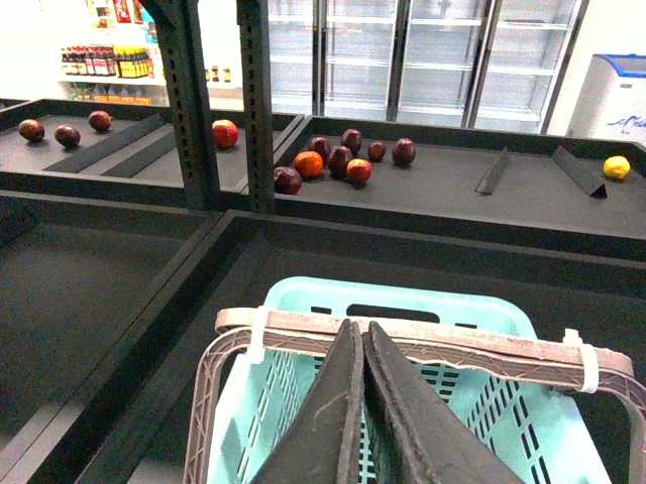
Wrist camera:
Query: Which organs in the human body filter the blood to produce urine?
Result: The kidneys
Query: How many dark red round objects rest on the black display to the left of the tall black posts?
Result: Three
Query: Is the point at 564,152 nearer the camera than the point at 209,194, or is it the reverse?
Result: The point at 209,194.
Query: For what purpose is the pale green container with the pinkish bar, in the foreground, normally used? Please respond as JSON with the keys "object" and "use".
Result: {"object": "shopping basket", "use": "carrying goods while shopping"}
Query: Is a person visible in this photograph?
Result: No
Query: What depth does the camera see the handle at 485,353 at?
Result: 243 mm.
